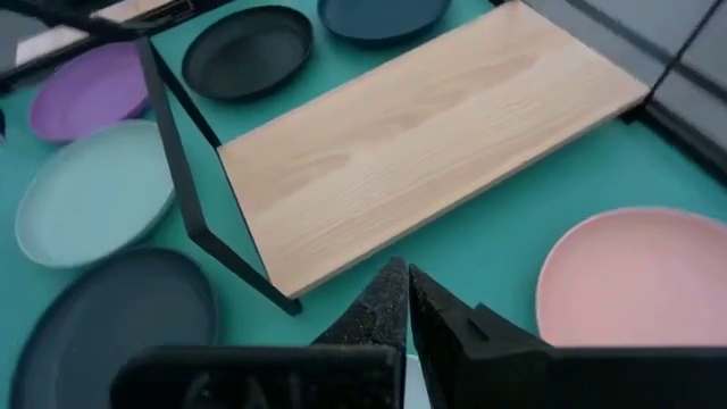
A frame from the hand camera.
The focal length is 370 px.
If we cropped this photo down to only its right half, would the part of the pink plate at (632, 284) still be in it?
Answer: yes
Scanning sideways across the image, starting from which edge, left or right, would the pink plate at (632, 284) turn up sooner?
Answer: right
